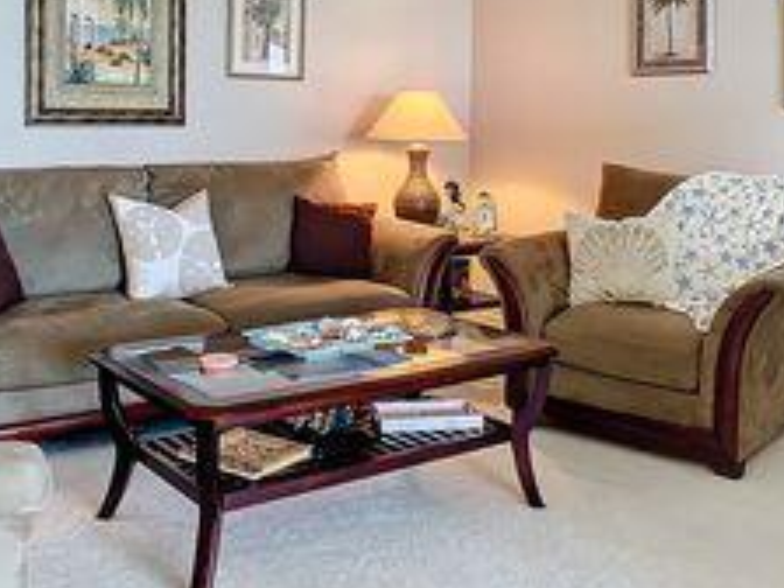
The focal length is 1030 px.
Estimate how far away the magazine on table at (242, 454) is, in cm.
267.8
